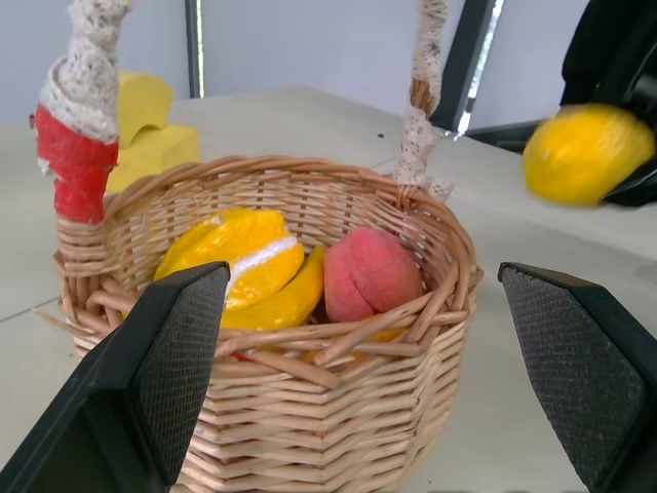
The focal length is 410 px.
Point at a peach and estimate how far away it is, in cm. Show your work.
Location: (372, 274)
Edge pixels: (324, 284), (412, 257)
Span in pixels = sqrt((412 - 324)^2 + (284 - 257)^2) = 92 px
Real span: about 5.5 cm
Distance = focal length * real span / span in pixels = 410 * 5.5 / 92 = 24.5 cm
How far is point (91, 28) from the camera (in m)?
0.11
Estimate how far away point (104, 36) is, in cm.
11.6
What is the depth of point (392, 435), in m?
0.17
